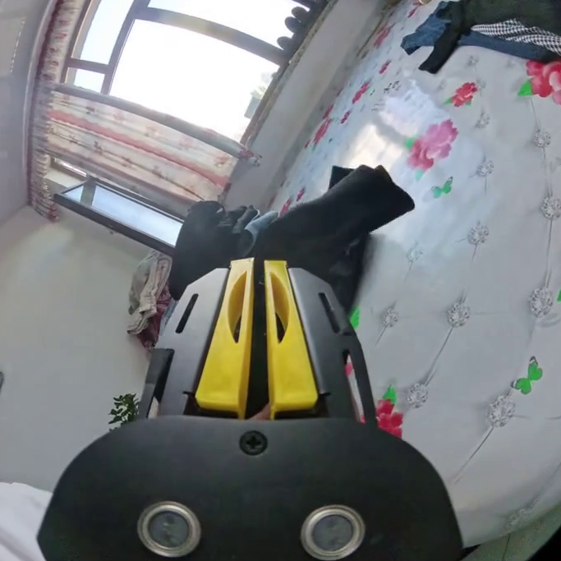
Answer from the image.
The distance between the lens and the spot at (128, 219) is 166.5 centimeters.
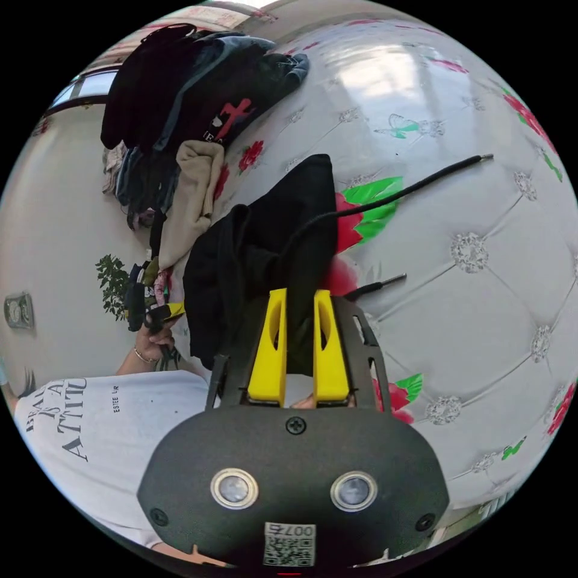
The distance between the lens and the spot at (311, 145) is 18.4 centimeters.
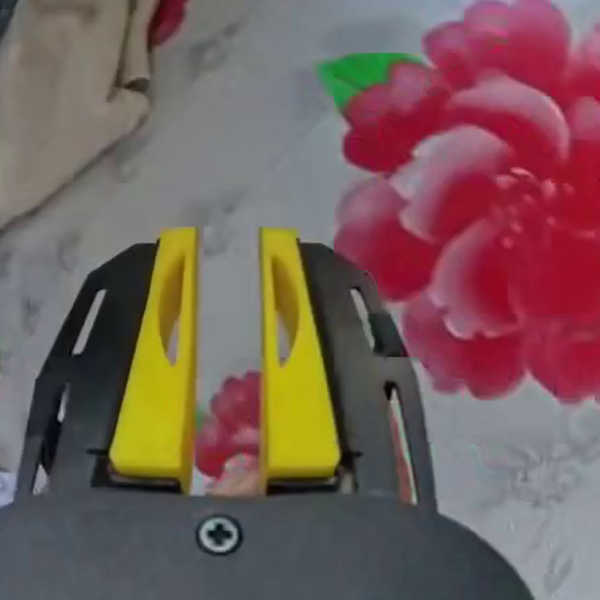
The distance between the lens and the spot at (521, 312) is 16.2 centimeters.
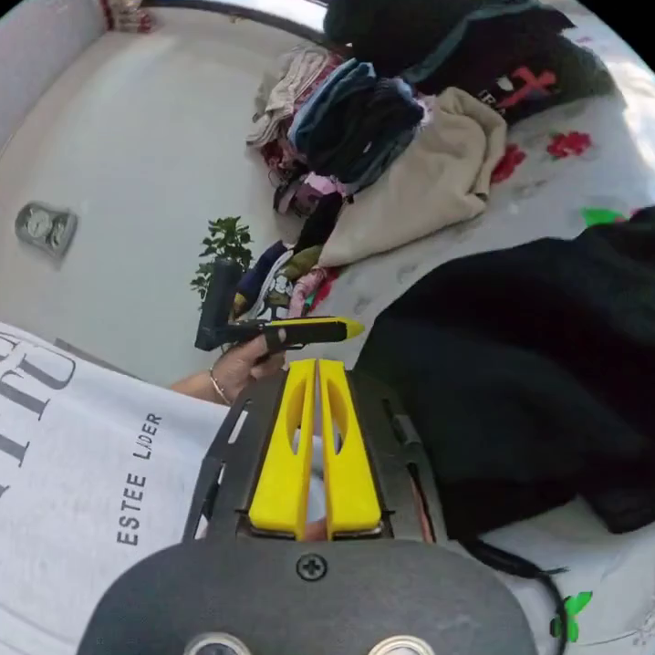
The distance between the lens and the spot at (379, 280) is 50.9 centimeters.
